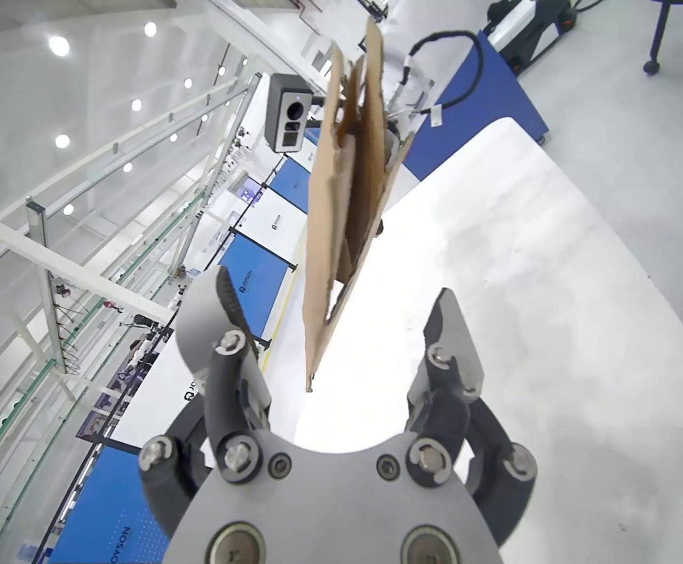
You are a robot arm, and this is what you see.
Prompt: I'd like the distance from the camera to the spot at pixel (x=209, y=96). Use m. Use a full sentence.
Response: The camera sees the spot at pixel (x=209, y=96) at a depth of 5.88 meters.

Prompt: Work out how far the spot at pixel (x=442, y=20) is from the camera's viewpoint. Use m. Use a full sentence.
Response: From the viewpoint of this photo, the spot at pixel (x=442, y=20) is 0.27 meters away.

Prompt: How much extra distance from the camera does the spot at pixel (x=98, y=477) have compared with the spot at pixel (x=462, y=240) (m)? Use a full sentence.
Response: Along the optical axis, the spot at pixel (x=98, y=477) is offset behind the spot at pixel (x=462, y=240) by 1.29 meters.

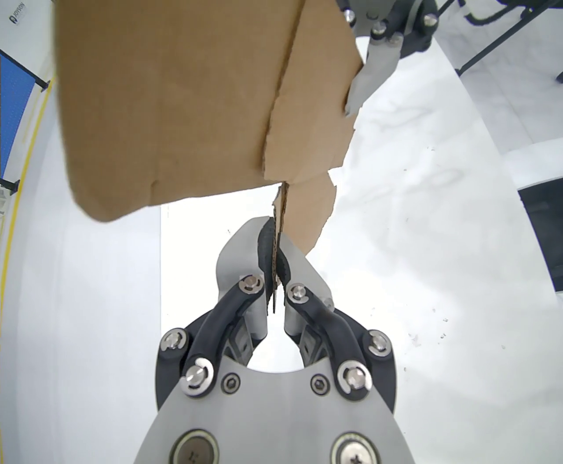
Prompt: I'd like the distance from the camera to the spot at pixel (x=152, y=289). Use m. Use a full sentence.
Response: The camera sees the spot at pixel (x=152, y=289) at a depth of 1.21 meters.

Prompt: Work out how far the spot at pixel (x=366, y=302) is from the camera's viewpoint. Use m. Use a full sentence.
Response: From the viewpoint of this photo, the spot at pixel (x=366, y=302) is 0.30 meters away.

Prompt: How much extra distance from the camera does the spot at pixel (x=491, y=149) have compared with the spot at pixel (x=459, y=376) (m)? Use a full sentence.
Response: Along the optical axis, the spot at pixel (x=491, y=149) is offset behind the spot at pixel (x=459, y=376) by 0.05 meters.

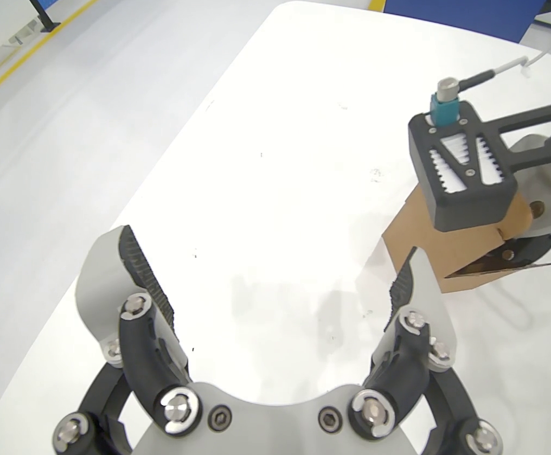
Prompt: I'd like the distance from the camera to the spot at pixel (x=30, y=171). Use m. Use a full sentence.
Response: The camera sees the spot at pixel (x=30, y=171) at a depth of 1.34 meters.

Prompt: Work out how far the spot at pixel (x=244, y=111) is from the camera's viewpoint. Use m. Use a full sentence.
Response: From the viewpoint of this photo, the spot at pixel (x=244, y=111) is 0.43 meters away.

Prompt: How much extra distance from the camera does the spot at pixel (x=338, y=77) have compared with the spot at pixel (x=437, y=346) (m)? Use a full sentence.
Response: Along the optical axis, the spot at pixel (x=338, y=77) is offset behind the spot at pixel (x=437, y=346) by 0.38 meters.

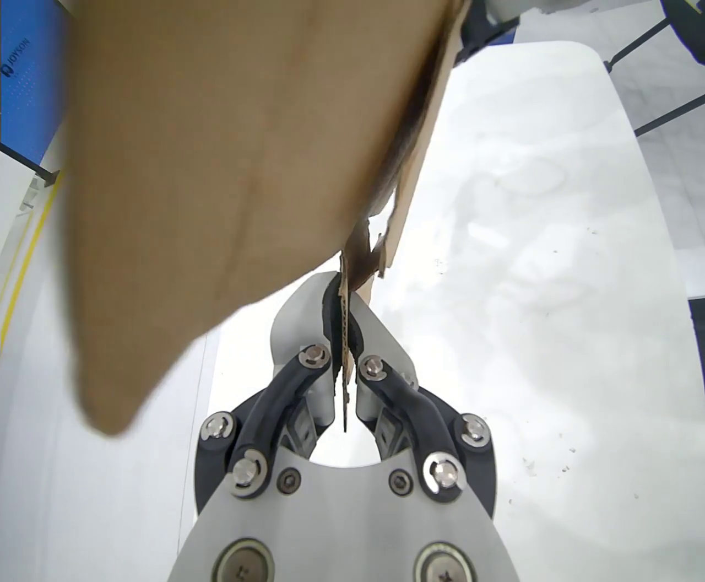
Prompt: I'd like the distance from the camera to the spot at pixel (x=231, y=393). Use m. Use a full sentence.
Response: The camera sees the spot at pixel (x=231, y=393) at a depth of 0.36 meters.

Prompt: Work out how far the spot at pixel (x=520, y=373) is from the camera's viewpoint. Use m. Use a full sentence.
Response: From the viewpoint of this photo, the spot at pixel (x=520, y=373) is 0.29 meters away.

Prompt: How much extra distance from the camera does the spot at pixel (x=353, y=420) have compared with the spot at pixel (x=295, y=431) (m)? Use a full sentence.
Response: Along the optical axis, the spot at pixel (x=353, y=420) is offset behind the spot at pixel (x=295, y=431) by 0.23 meters.

